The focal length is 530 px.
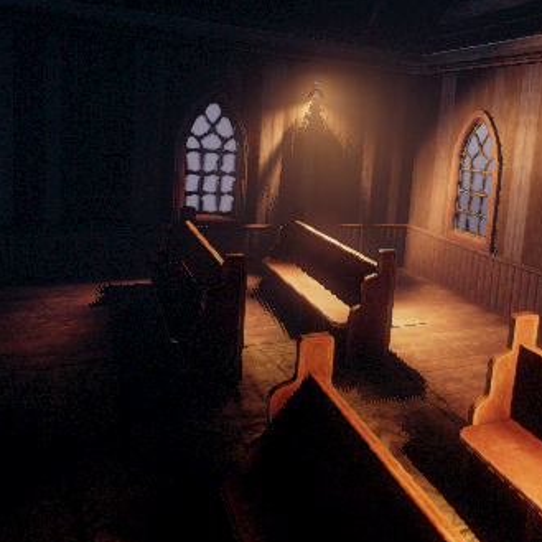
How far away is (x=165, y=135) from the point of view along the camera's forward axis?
8.43 m

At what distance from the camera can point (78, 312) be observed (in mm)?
7403

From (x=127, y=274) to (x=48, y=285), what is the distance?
43.4 inches

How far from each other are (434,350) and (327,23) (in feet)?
18.9

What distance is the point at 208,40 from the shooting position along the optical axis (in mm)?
8130

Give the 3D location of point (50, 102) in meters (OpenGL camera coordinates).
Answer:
(-3.15, 2.47, -7.85)

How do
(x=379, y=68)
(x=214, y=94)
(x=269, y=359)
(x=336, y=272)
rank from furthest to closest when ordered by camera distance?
1. (x=379, y=68)
2. (x=214, y=94)
3. (x=336, y=272)
4. (x=269, y=359)

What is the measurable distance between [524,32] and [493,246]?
3247 millimetres

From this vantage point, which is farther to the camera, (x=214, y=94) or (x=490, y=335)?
(x=214, y=94)

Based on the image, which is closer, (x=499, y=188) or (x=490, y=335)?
(x=490, y=335)

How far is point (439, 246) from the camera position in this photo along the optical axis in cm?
917

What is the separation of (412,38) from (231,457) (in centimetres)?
800

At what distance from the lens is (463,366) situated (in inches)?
239

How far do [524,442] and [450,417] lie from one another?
1255 mm

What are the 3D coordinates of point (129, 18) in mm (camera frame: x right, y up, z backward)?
(-2080, 3756, -7711)

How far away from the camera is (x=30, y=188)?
8119mm

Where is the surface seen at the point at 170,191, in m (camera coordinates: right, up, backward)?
(-1.58, 1.32, -8.69)

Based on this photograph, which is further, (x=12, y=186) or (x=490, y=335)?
(x=12, y=186)

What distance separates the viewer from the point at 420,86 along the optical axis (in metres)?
9.44

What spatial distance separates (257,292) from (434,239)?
3373mm

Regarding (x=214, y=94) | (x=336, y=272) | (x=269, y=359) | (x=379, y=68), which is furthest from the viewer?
(x=379, y=68)

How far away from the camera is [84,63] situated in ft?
25.6

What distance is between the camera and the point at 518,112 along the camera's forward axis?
7.12 metres
